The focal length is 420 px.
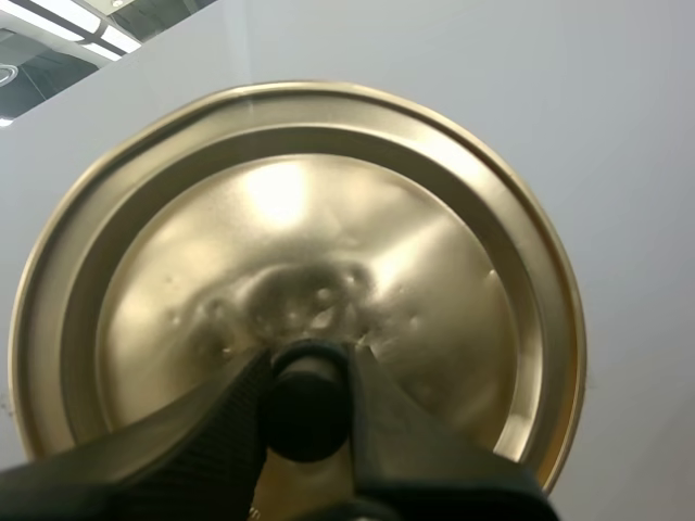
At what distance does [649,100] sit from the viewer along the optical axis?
0.305 metres

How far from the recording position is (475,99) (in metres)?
0.299

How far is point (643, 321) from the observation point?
11.58 inches

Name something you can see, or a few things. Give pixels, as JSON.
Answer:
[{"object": "lid", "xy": [434, 250]}]

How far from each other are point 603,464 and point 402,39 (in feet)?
1.083

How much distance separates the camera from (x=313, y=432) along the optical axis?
114 millimetres

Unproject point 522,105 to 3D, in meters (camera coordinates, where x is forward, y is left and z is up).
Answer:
(0.300, -0.120, 0.110)

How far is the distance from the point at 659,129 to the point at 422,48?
18.6 cm

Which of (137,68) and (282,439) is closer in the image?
(282,439)

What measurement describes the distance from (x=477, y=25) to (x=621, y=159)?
0.144m

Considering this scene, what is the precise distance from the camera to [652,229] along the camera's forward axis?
11.78 inches

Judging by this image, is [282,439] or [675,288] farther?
[675,288]

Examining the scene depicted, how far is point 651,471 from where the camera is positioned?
29.1 centimetres

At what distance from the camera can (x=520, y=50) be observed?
302 mm

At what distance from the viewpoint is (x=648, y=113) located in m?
0.307

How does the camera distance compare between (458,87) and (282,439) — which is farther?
(458,87)

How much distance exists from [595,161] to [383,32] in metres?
0.180

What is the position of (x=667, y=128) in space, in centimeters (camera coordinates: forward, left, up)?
(30.9, -23.0, 9.7)
